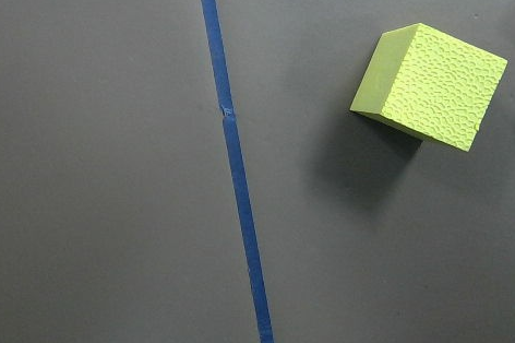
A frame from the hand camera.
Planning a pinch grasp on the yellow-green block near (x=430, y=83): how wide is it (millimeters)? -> 80 millimeters
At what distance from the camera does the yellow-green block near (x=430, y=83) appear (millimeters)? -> 308 millimeters
